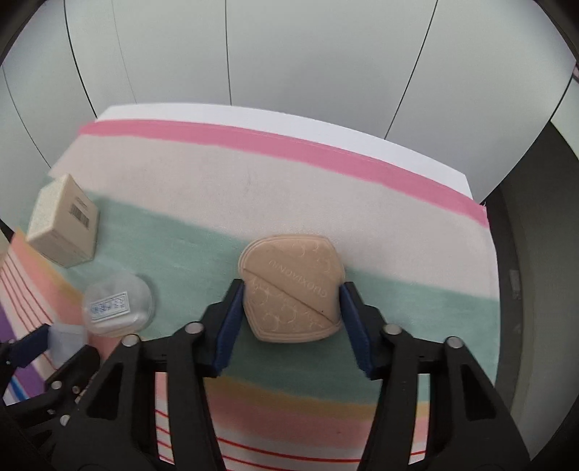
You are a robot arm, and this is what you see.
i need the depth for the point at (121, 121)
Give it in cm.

20.9 cm

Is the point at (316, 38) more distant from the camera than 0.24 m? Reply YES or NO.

YES

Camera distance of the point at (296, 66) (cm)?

44.5 cm

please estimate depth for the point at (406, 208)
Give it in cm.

16.8 cm

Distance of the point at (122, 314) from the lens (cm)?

10.0 cm

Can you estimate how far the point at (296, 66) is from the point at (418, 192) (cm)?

46.6 cm

